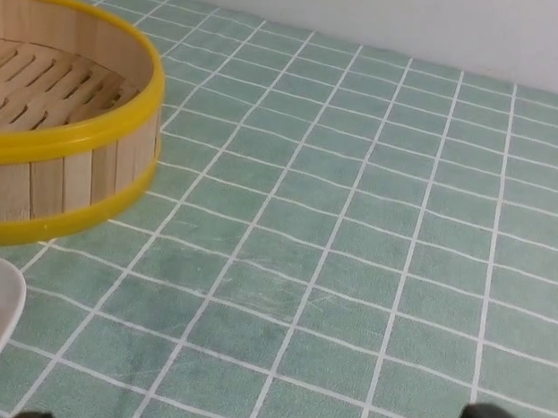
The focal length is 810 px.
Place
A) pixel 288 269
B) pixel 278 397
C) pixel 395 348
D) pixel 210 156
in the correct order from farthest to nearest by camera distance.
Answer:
pixel 210 156
pixel 288 269
pixel 395 348
pixel 278 397

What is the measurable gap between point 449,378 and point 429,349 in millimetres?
21

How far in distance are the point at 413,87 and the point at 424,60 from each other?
0.068m

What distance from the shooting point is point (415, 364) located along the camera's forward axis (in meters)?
0.419

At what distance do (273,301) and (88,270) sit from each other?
4.03 inches

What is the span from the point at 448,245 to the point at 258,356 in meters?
0.173

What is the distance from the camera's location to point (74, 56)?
577mm

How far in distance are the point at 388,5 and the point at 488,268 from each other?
0.351 m

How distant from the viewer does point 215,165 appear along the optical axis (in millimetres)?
556

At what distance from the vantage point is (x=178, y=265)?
1.488 ft

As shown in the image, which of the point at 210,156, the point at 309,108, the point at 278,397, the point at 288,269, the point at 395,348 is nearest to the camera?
the point at 278,397

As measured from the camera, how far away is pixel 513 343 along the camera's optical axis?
448 millimetres

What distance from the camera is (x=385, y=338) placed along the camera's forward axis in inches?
17.01

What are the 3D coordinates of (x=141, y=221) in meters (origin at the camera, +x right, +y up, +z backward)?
(-0.082, -0.007, -0.484)

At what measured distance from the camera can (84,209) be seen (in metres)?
0.455

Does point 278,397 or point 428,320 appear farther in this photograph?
point 428,320

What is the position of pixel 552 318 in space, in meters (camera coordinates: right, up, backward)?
(0.155, -0.063, -0.474)

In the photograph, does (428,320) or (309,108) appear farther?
(309,108)

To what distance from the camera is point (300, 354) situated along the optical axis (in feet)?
1.341

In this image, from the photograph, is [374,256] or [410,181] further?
[410,181]

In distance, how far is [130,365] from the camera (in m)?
0.381

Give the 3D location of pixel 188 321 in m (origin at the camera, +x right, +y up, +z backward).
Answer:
(-0.047, -0.058, -0.415)

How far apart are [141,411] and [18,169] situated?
0.145 metres
